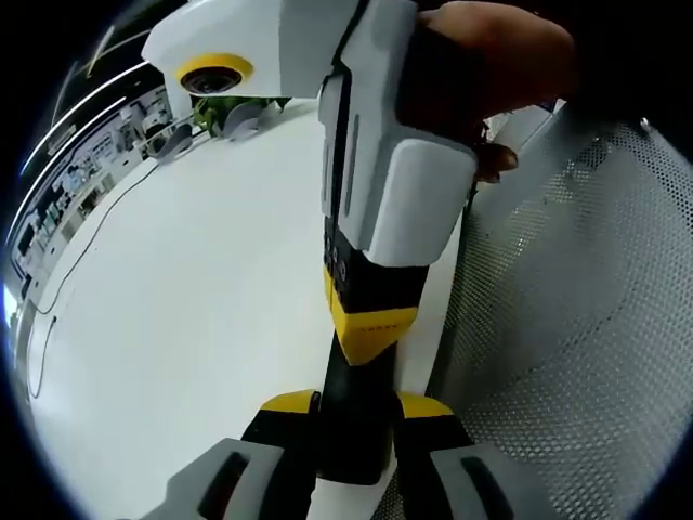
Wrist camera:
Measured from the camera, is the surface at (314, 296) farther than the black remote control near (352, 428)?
yes
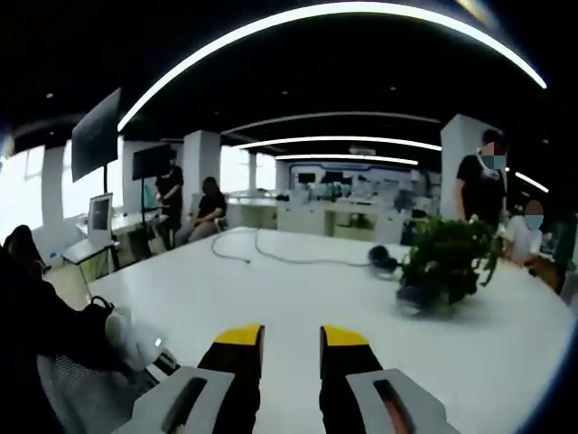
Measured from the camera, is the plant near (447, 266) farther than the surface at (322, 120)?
no
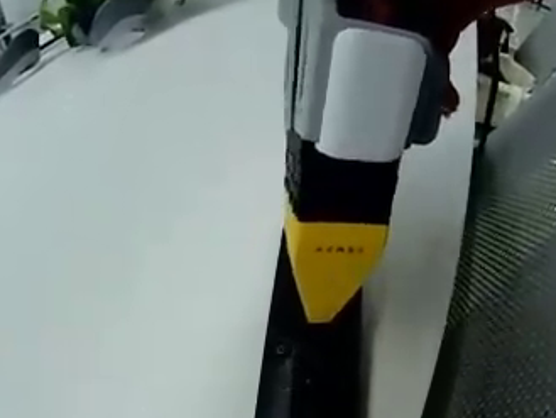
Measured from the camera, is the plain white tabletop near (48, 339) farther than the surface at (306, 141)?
yes
